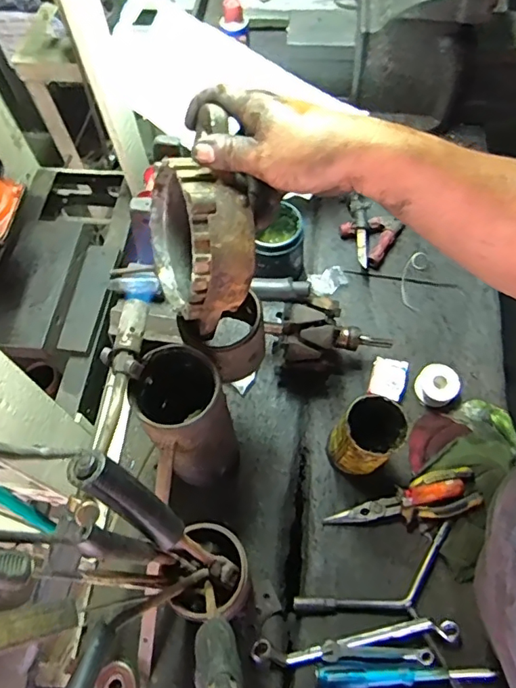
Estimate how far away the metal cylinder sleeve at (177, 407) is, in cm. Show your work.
Opposite edges: (154, 349), (219, 478)
True span across the view ≈ 16.3 cm
Span in pixels = sqrt((219 - 154)^2 + (478 - 349)^2) = 144 px
Focal length ≈ 510 px
Distance from the camera = focal length * true span / span in pixels = 510 * 16.3 / 144 = 57.7 cm
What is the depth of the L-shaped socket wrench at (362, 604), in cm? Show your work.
Opposite edges: (293, 609), (451, 528)
True span across the view ≈ 20.8 cm
Span in pixels = sqrt((451 - 293)^2 + (609 - 528)^2) = 178 px
Distance from the camera = focal length * true span / span in pixels = 510 * 20.8 / 178 = 59.6 cm
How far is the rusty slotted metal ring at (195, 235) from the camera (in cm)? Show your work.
Opposite edges: (202, 167), (202, 335)
True span across the view ≈ 15.9 cm
Span in pixels = 335 - 167 = 168 px
Distance from the camera = focal length * true span / span in pixels = 510 * 15.9 / 168 = 48.3 cm
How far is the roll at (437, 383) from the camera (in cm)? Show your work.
Opposite edges: (413, 385), (461, 385)
True span across the view ≈ 6.6 cm
Span in pixels = 461 - 413 = 48 px
Distance from the camera = focal length * true span / span in pixels = 510 * 6.6 / 48 = 70.1 cm
